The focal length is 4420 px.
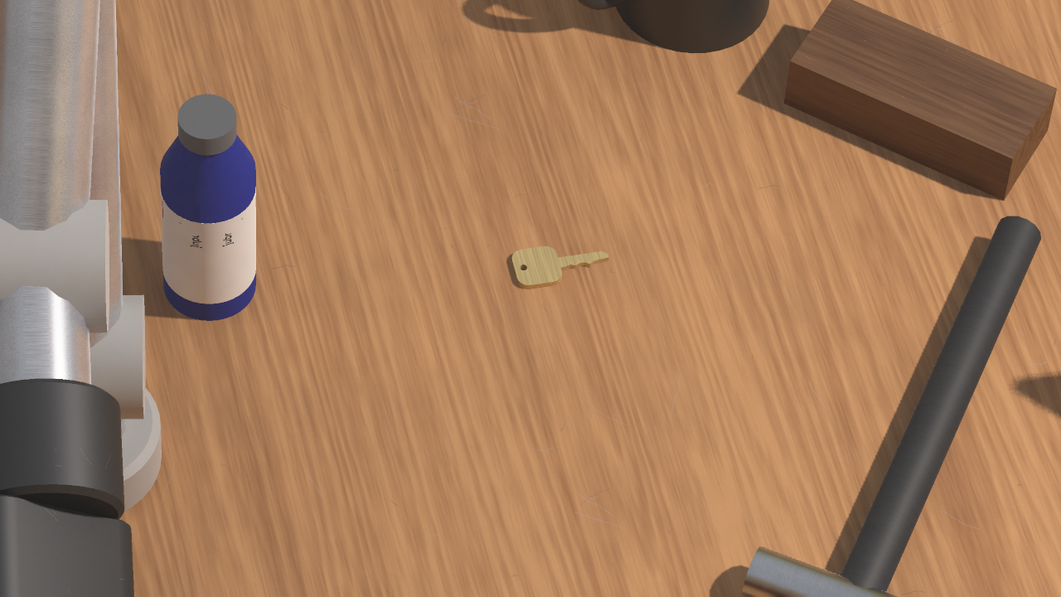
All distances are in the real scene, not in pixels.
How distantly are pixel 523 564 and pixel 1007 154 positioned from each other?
1.199ft

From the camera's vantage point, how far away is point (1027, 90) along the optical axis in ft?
7.99

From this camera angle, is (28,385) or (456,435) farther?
(456,435)

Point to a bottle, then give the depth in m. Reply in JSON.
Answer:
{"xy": [208, 213], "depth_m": 2.286}

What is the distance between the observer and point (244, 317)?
7.748ft

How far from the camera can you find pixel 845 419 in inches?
92.11

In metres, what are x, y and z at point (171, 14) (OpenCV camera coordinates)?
(-0.202, -0.160, 2.488)

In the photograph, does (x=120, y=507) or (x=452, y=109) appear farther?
(x=452, y=109)

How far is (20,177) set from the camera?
2047 mm

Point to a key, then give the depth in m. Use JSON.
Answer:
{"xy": [548, 265], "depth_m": 2.388}

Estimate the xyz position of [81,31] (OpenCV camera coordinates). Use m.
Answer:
(-0.208, -0.124, 2.046)

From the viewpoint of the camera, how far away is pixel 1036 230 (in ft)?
7.86

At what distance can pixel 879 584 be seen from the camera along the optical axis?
2.25 m

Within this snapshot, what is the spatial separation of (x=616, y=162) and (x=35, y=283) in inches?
19.07

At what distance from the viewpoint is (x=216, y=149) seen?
2.26 metres

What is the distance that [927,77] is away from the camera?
2.44 meters

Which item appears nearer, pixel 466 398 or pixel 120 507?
pixel 120 507

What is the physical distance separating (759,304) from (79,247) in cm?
47.3

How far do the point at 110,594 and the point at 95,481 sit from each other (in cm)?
5.3
